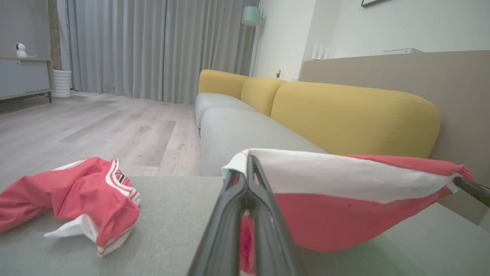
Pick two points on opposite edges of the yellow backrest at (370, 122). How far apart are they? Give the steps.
Real size ≈ 112.1 cm
Endpoints: (271, 112), (438, 130)
Size in the image = √((438 - 271)² + (130 - 112)²) = 168 px
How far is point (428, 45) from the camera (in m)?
1.06
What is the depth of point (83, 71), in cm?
299.3
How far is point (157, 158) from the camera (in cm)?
130.3
